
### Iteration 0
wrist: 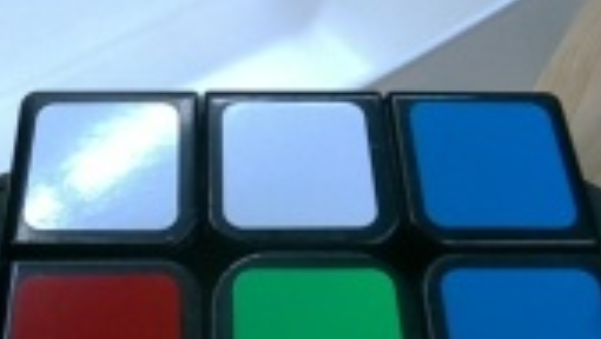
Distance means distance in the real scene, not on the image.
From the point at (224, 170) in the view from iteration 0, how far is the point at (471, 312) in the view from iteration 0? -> 3.0 cm
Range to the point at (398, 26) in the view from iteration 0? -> 37.2 cm

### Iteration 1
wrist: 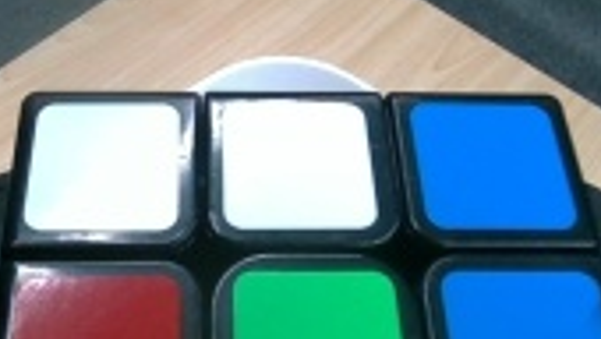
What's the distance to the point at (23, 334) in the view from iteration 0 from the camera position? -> 7.3 cm
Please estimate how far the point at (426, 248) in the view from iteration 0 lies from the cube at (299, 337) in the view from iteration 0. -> 1.8 cm
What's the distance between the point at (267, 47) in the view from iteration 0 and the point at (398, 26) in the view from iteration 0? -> 6.7 cm
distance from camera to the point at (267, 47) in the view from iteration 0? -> 39.5 cm
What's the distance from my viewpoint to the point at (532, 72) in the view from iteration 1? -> 48.3 cm
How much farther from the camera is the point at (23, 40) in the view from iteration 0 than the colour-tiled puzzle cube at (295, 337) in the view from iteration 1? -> 25.2 cm
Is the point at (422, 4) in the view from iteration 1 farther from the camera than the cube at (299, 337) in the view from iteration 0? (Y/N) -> Y
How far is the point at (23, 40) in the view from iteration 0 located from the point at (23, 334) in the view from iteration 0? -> 28.2 cm
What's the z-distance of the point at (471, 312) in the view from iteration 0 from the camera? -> 7.8 cm
